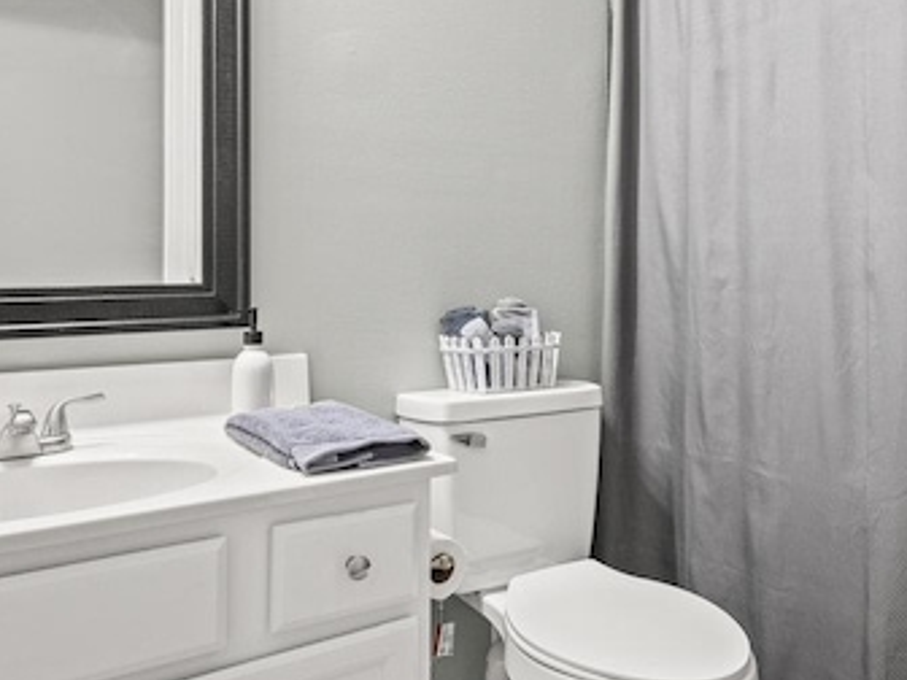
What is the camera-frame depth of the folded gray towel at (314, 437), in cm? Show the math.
Edge pixels: (225, 423), (428, 447)
True size across the view ≈ 29.7 cm
Size in the image = √((428 − 225)² + (447 − 423)²) = 204 px
Focal length ≈ 890 px
Distance = focal length × true size ÷ size in the image = 890 × 29.7 ÷ 204 = 129.6 cm
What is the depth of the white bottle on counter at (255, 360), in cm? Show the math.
Edge pixels: (252, 308), (252, 411)
True size across the view ≈ 18.1 cm
Size in the image = 411 − 308 = 103 px
Distance = focal length × true size ÷ size in the image = 890 × 18.1 ÷ 103 = 156.4 cm
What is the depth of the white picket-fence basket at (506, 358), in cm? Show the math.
Edge pixels: (442, 365), (560, 361)
True size across the view ≈ 24.1 cm
Size in the image = √((560 − 442)² + (365 − 361)²) = 118 px
Distance = focal length × true size ÷ size in the image = 890 × 24.1 ÷ 118 = 181.8 cm
